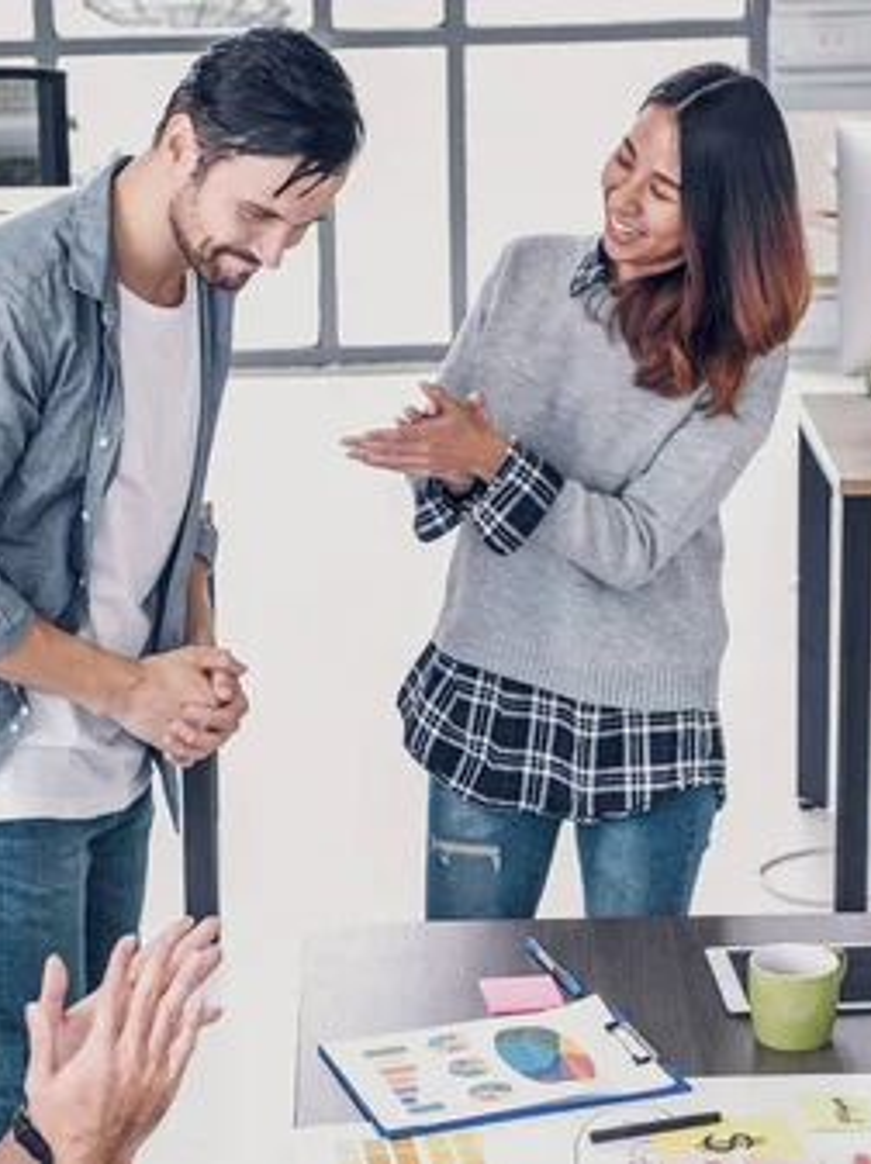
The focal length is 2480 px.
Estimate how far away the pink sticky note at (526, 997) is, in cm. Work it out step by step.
Edge pixels: (481, 997), (562, 993)
Actual size across the line of sight: about 7.2 cm
Size in pixels = sqrt((562 - 481)^2 + (997 - 993)^2) = 81 px
Distance = focal length * actual size / size in pixels = 2480 * 7.2 / 81 = 220.4 cm
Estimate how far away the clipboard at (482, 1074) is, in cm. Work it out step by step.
Edge pixels: (343, 1091), (644, 1039)
Actual size across the line of sight: about 25.5 cm
Size in pixels = sqrt((644 - 343)^2 + (1091 - 1039)^2) = 305 px
Distance = focal length * actual size / size in pixels = 2480 * 25.5 / 305 = 207.3 cm
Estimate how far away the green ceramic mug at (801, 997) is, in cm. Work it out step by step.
Edge pixels: (794, 942), (794, 1053)
Actual size across the line of sight: about 9.4 cm
Size in pixels = 1053 - 942 = 111 px
Distance = focal length * actual size / size in pixels = 2480 * 9.4 / 111 = 210.0 cm
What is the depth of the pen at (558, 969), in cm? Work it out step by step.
Edge pixels: (527, 938), (582, 998)
Actual size across the line of sight: about 7.4 cm
Size in pixels = sqrt((582 - 527)^2 + (998 - 938)^2) = 81 px
Distance = focal length * actual size / size in pixels = 2480 * 7.4 / 81 = 226.6 cm
